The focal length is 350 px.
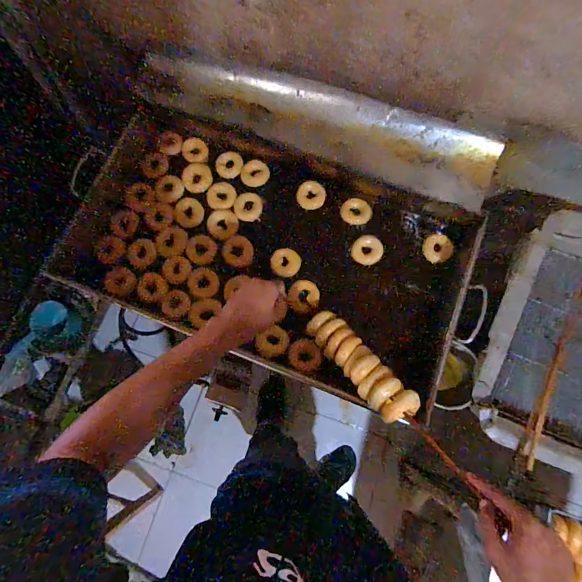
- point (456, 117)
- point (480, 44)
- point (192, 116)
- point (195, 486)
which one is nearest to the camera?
point (480, 44)

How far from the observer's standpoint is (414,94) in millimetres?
715

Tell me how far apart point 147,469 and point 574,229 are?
1567mm

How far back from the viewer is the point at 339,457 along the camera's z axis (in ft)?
4.780

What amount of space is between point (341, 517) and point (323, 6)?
113.2cm

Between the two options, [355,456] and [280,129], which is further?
[355,456]

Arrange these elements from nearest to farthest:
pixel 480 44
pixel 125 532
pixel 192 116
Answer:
pixel 480 44 < pixel 192 116 < pixel 125 532

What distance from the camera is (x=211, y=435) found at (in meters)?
1.510

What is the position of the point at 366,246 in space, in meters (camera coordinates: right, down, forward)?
(0.179, -0.104, 0.828)

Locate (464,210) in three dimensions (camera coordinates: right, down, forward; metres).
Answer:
(0.391, -0.182, 0.787)

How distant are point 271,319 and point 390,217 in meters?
0.378

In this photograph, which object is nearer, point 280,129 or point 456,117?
point 456,117

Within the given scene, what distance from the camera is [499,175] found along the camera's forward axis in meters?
0.757

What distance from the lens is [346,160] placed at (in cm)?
82.0

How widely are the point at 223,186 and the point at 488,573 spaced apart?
1037 mm

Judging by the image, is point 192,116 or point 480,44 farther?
point 192,116

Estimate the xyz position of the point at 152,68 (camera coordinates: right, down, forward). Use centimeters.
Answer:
(-30.2, -48.3, 76.0)

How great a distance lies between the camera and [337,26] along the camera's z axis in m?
0.687

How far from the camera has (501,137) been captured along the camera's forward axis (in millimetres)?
726

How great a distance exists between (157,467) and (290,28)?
151.0 cm

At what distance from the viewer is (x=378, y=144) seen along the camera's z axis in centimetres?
78.9

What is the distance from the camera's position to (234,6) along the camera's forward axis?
0.681 meters

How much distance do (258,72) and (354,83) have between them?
0.208 m
